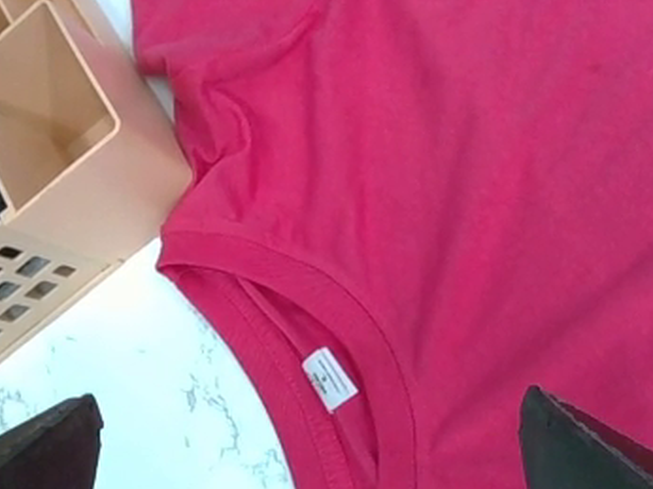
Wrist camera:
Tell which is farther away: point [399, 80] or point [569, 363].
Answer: Point [399, 80].
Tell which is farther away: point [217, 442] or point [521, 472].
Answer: Point [217, 442].
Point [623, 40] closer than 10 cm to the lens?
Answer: No.
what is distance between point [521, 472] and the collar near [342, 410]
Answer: Roughly 8.4 cm.
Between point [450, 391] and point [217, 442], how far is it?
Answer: Roughly 11.9 cm.
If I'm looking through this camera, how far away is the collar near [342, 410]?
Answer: Roughly 33.9 cm.
